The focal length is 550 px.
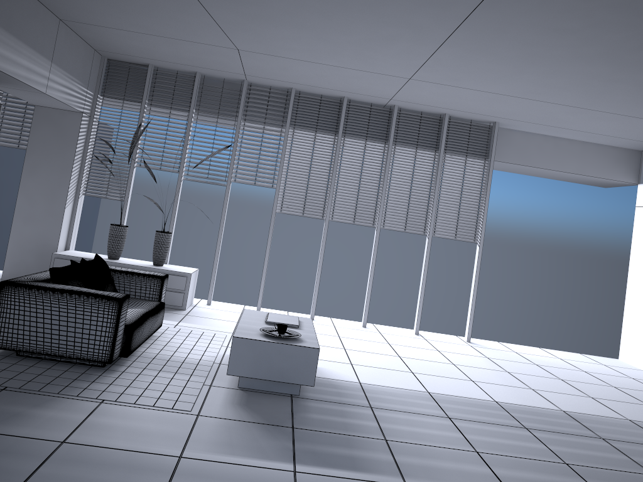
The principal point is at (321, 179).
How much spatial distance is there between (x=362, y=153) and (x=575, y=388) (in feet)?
12.5

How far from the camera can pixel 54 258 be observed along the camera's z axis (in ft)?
21.8

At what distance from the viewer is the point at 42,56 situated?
576cm

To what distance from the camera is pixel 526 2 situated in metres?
3.88

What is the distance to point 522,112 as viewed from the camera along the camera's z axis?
6.96m

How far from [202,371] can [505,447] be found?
2.30 m

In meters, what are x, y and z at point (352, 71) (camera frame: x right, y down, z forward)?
(0.36, -1.23, 6.32)

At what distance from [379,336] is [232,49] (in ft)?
12.8

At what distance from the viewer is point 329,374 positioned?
16.0ft

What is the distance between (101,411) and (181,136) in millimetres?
4699

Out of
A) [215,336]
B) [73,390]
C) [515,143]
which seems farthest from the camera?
[515,143]

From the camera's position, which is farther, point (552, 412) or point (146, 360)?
point (552, 412)

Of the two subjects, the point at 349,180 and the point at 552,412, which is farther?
the point at 349,180

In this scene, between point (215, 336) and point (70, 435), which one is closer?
point (70, 435)

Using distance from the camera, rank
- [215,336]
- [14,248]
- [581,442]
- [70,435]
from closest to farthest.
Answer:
[70,435] → [581,442] → [215,336] → [14,248]

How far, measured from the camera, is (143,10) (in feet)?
17.4

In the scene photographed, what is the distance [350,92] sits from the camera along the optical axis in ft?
24.0

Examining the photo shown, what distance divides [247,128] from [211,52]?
1443 millimetres

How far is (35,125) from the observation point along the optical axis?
7.03 meters

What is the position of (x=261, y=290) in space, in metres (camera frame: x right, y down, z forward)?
(-0.80, 1.48, 7.35)

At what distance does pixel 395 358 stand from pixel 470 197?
9.23 feet

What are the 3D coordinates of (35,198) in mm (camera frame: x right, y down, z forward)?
(-3603, 241, 6972)

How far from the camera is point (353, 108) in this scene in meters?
7.74
